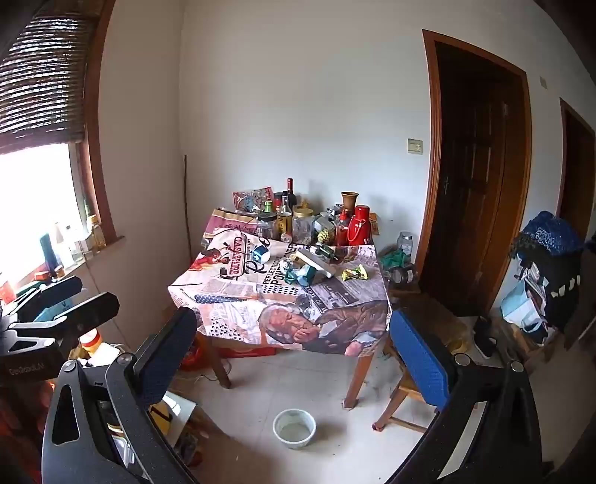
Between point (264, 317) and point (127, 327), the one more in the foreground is point (264, 317).
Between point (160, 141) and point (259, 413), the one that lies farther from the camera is point (160, 141).
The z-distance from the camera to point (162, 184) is 47.0 in.
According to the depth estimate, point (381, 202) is 48.5 in from the camera.
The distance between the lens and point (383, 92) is 37.6 in.
